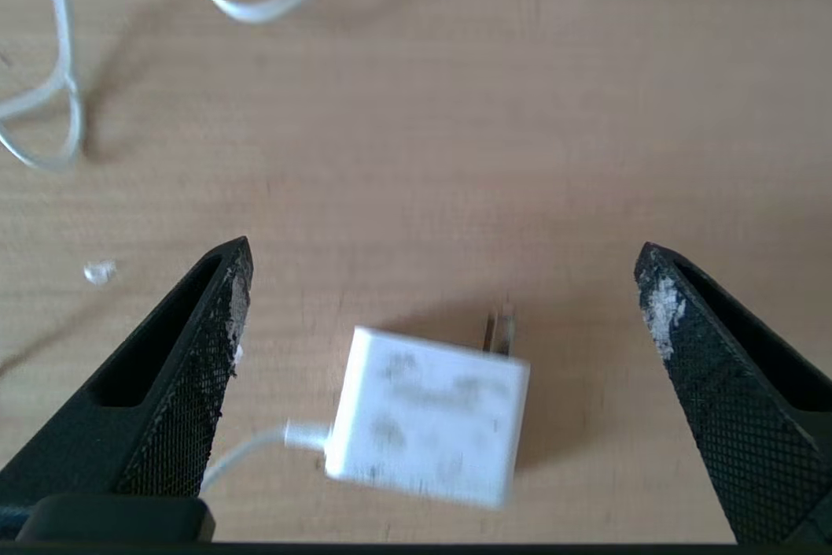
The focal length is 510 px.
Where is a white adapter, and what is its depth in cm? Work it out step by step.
Location: (424, 435)
Edges: (340, 401), (518, 436)
Apparent size = sqrt((518 - 340)^2 + (436 - 401)^2) = 181 px
Physical size: about 5.1 cm
Depth = focal length * physical size / apparent size = 510 * 5.1 / 181 = 14.4 cm
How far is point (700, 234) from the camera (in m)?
0.192
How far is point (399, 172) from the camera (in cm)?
18.5
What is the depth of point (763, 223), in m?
0.195
